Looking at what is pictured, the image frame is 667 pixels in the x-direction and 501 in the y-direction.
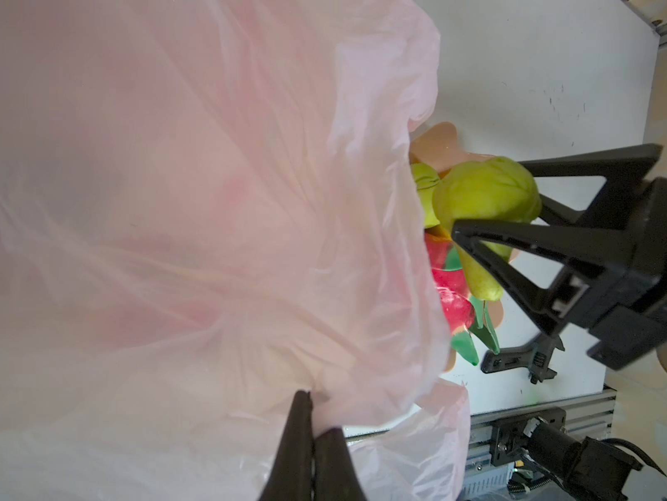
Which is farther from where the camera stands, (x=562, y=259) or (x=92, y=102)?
(x=92, y=102)

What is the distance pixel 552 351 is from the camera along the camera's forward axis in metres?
0.534

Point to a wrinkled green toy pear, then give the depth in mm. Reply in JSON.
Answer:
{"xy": [479, 203], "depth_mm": 206}

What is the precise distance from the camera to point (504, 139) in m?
0.454

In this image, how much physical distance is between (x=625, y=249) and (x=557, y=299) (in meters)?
0.045

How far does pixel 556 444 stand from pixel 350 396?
0.572m

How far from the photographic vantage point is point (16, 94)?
20.4 cm

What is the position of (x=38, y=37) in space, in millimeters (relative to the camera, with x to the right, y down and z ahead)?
(-237, -159, 206)

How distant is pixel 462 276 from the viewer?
274mm

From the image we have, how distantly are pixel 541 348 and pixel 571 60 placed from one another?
1.535 feet

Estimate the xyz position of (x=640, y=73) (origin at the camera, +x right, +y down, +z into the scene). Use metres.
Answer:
(0.625, -0.338, 0.617)

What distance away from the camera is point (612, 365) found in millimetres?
178

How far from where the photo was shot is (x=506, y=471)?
518 mm

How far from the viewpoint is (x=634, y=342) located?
0.165 metres

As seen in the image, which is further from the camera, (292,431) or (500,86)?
(500,86)

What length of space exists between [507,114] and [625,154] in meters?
0.297

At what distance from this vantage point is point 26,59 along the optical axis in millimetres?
204

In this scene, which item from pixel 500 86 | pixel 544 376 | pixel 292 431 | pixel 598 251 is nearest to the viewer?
pixel 292 431
